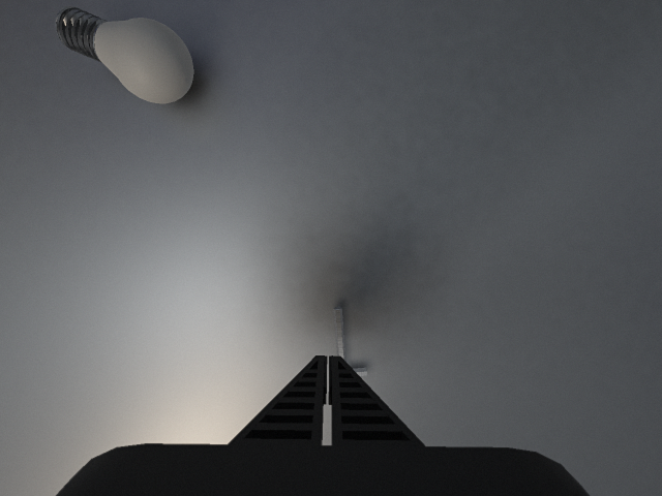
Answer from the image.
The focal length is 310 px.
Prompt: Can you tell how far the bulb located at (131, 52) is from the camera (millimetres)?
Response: 120 millimetres

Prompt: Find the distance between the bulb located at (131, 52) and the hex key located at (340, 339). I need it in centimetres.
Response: 15.6 centimetres

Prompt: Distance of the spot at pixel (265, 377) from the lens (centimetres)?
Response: 17.5 centimetres

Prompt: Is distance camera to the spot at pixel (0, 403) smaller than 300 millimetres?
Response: yes

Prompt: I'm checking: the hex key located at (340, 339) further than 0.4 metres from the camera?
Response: no

